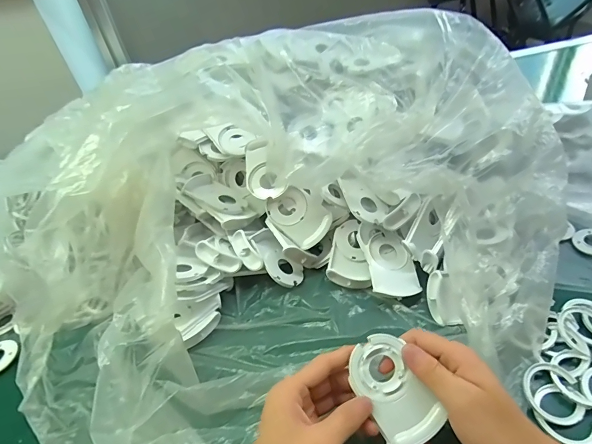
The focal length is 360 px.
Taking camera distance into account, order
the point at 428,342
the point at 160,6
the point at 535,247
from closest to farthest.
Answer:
the point at 428,342 < the point at 535,247 < the point at 160,6

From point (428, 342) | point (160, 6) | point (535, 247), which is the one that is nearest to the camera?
point (428, 342)

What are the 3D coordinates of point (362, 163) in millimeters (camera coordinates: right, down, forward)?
(69, -60, 371)

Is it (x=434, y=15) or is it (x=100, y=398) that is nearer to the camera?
(x=100, y=398)

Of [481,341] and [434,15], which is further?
[434,15]

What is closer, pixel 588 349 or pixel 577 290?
pixel 588 349

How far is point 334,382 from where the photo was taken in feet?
0.99

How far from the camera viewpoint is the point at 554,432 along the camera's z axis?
0.29 metres

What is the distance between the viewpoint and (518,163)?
408 millimetres

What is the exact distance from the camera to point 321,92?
19.39 inches

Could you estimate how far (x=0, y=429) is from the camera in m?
0.38

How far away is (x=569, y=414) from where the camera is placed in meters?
0.31

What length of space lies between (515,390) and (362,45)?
1.529ft

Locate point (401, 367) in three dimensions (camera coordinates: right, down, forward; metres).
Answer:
(0.086, 0.118, 0.288)

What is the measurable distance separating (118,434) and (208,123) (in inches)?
11.96

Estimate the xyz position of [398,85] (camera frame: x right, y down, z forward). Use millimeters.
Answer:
(139, -184, 478)

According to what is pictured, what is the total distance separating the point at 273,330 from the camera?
0.41 m

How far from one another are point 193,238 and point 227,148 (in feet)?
0.43

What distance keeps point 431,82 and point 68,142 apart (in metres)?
0.43

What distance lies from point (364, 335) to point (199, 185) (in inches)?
11.54

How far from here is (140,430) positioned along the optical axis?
32.9 cm

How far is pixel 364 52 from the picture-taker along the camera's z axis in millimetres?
512

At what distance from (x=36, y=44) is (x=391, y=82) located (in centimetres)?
106.9
